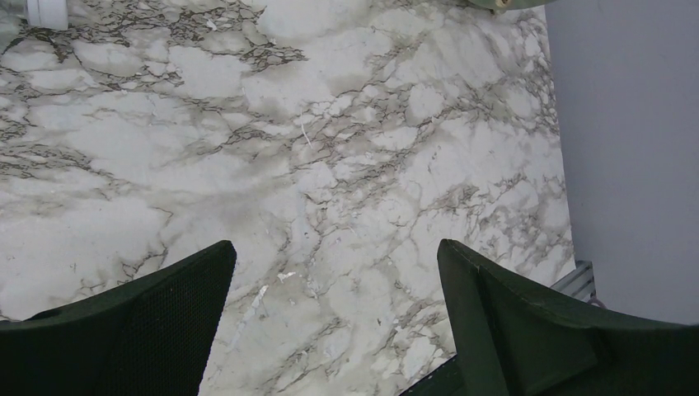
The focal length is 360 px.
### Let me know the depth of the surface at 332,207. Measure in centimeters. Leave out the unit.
36.2

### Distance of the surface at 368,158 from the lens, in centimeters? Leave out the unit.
39.3

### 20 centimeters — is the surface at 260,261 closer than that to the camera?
No

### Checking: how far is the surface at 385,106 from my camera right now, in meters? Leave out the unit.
0.411

